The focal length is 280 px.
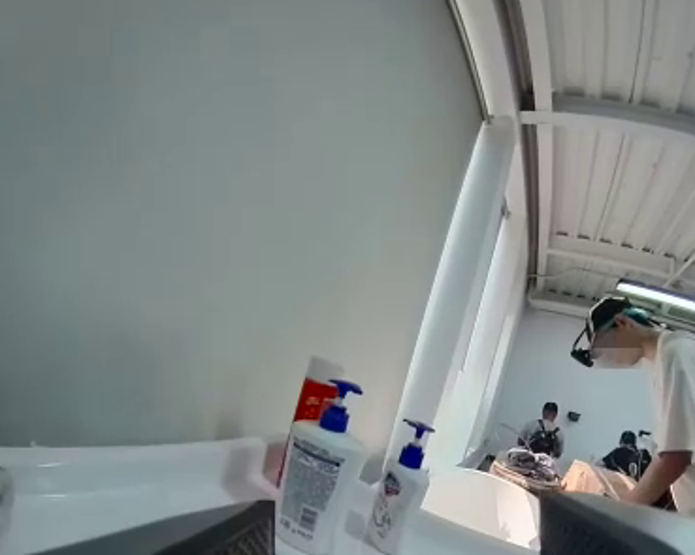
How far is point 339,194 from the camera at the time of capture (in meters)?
0.707

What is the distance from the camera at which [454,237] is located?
1339mm

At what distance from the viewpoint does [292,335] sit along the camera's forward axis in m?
0.626

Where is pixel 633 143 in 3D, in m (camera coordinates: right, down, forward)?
(1.885, -1.119, 1.396)

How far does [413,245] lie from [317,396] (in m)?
0.786

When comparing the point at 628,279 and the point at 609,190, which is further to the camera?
the point at 628,279

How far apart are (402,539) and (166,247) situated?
0.511m

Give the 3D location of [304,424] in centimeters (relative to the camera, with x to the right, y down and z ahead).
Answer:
(-5.2, 15.5, 28.3)

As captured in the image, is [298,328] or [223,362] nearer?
[223,362]

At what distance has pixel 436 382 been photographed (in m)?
1.118

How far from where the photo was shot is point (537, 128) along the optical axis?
62.62 inches

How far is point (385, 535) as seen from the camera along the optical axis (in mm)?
246

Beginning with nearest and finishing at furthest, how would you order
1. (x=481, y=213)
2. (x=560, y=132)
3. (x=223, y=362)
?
(x=223, y=362) < (x=481, y=213) < (x=560, y=132)

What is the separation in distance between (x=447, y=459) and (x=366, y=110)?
2048mm

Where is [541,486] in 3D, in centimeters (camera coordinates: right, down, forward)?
(119.7, 127.5, 117.9)

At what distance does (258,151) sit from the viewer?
0.525m

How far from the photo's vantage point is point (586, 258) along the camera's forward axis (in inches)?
97.29

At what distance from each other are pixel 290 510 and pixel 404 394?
988mm

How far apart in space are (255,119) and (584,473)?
8.087 ft

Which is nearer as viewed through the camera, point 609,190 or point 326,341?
point 326,341

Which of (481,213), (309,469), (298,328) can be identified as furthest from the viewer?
(481,213)

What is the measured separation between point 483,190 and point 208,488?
1574 millimetres

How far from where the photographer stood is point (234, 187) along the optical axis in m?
0.496
